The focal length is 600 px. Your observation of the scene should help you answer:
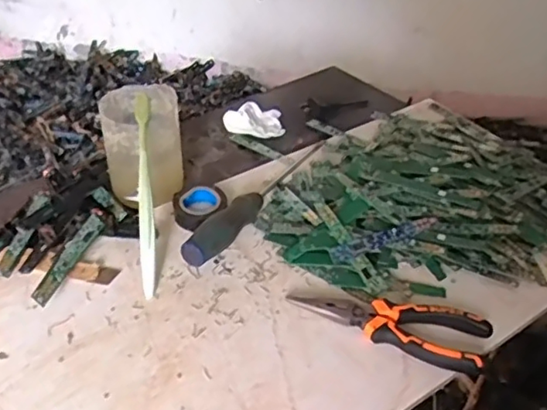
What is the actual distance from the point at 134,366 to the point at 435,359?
0.228 metres

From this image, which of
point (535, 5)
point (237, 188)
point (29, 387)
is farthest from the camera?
point (535, 5)

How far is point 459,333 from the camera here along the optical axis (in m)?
0.483

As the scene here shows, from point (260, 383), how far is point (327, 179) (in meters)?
0.235

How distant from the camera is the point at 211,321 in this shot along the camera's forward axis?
487 mm

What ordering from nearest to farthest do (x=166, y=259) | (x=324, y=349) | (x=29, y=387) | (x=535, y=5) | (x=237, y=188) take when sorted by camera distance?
1. (x=29, y=387)
2. (x=324, y=349)
3. (x=166, y=259)
4. (x=237, y=188)
5. (x=535, y=5)

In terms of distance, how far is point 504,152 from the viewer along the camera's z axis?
656 millimetres

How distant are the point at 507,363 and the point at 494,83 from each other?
0.871 metres

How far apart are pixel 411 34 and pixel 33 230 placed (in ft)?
3.318

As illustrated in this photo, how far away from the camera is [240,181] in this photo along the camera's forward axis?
24.48 inches

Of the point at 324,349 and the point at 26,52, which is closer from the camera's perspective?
the point at 324,349

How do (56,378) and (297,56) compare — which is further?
(297,56)

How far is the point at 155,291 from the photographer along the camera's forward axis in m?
0.504

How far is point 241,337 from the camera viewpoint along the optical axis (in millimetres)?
477

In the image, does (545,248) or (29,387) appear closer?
(29,387)

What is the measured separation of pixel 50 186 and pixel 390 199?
33.7 centimetres

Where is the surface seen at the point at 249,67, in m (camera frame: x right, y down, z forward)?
(-0.057, -0.324, 1.409)

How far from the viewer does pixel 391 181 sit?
0.579 metres

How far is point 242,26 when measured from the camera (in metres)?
1.366

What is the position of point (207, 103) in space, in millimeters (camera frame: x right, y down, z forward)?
(-157, -243, 1425)

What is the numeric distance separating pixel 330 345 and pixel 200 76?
1073 millimetres

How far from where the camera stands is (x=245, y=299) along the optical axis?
50.7cm

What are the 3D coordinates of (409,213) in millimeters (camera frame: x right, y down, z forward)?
(125, 8, 554)
